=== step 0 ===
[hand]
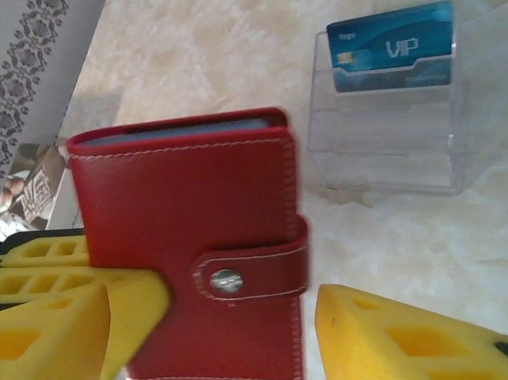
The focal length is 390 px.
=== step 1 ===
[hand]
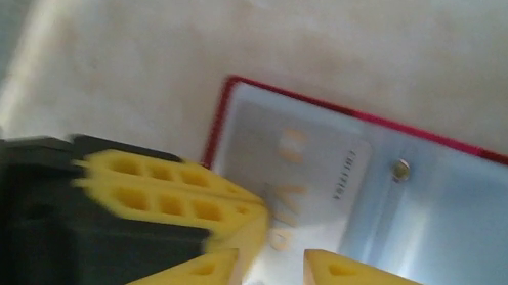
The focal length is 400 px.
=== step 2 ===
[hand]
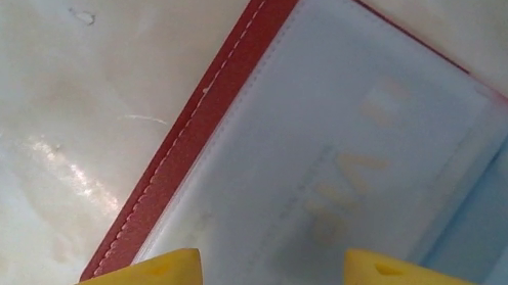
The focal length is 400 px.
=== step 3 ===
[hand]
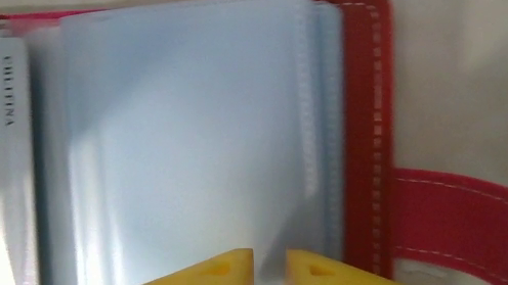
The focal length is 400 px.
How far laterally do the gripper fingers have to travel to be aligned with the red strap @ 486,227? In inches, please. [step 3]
right 1.8 in
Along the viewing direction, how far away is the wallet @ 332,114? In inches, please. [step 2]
about 4.0 in
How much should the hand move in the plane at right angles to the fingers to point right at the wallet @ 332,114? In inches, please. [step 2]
right 0.6 in, then up 1.2 in
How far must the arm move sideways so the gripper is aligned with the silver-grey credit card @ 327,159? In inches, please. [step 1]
right 0.8 in
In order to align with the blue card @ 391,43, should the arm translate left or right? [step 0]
right
